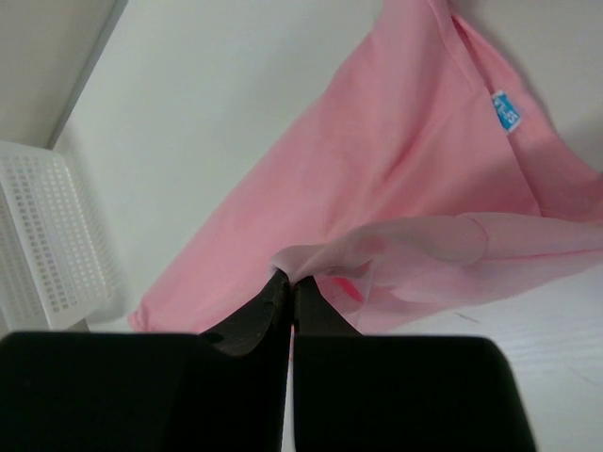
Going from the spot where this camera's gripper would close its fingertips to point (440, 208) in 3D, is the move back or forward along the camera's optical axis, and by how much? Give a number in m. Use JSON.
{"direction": "forward", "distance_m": 0.101}

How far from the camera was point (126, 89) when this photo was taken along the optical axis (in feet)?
1.543

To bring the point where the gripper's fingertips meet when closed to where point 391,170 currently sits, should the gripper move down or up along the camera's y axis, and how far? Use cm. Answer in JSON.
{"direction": "up", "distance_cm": 5.7}

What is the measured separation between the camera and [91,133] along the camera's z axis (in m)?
0.551

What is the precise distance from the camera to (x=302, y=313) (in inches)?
3.67

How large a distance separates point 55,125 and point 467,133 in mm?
671

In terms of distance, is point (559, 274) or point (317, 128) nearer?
point (559, 274)

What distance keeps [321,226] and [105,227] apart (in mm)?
431

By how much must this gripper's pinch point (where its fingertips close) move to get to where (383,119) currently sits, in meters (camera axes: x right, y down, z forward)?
(0.059, -0.094, 0.117)

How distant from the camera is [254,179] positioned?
363 mm

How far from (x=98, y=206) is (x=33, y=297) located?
11.49 inches

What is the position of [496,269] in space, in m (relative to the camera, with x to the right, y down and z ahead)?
(0.112, 0.028, 0.221)

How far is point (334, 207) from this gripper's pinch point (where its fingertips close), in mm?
164

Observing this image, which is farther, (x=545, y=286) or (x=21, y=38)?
(x=21, y=38)

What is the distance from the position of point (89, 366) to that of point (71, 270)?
2.181ft

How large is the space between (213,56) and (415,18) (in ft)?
0.683

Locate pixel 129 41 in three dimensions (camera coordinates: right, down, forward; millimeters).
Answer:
(-219, -221, 445)

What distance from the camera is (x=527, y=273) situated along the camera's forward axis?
0.223 metres

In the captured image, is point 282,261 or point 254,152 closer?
point 282,261

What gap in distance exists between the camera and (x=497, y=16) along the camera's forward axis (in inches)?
8.50

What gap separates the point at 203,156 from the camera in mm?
405

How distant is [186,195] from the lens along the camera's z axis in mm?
439

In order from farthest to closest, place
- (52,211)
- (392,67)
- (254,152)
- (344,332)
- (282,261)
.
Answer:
(52,211) > (254,152) > (392,67) > (282,261) > (344,332)

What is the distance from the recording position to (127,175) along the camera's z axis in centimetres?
51.3

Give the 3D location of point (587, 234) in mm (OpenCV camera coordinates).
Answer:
(154, 6, 203)

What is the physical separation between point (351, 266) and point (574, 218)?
0.488 feet

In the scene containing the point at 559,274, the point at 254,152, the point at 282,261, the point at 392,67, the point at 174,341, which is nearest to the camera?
the point at 174,341
